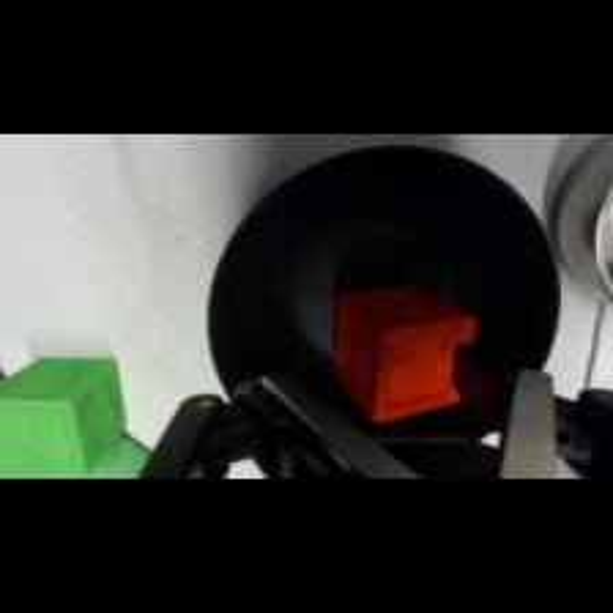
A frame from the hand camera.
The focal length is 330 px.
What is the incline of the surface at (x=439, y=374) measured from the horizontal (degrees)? ~11°
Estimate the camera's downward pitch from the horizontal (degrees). ~74°
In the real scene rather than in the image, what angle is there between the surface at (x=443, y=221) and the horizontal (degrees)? ~52°
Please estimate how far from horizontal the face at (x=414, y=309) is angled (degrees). ~80°
